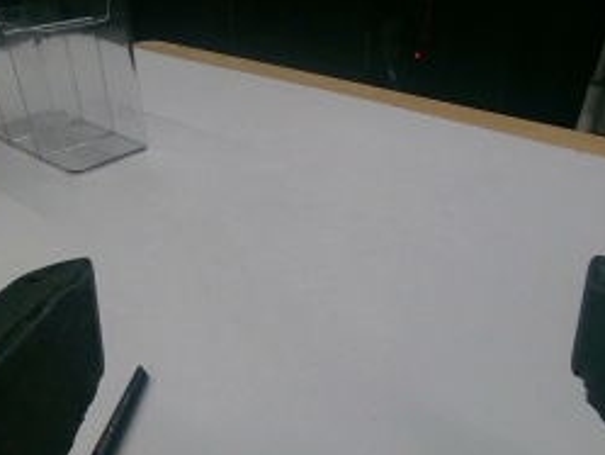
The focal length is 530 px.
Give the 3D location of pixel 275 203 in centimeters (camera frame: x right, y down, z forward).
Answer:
(-1.5, -1.3, 29.8)

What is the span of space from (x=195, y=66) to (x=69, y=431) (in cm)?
51.8

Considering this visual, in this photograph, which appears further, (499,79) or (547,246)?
(499,79)

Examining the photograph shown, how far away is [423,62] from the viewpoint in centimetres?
204.6

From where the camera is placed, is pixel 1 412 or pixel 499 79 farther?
pixel 499 79

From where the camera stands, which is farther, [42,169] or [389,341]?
[42,169]

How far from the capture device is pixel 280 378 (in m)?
0.186

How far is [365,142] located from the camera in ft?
1.240

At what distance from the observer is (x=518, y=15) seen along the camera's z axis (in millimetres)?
1639

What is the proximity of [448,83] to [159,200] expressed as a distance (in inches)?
73.28

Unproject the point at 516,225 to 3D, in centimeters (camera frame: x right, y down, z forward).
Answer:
(11.3, -0.1, 28.3)

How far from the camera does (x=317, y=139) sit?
383mm

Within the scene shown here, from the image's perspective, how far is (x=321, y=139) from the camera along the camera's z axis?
1.256 ft

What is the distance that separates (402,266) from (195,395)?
0.115 metres

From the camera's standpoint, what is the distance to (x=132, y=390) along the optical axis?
0.572ft

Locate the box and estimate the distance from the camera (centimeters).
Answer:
[42, 69], 29.4 centimeters

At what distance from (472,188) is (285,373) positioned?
184 millimetres

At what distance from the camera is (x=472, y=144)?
0.378 meters
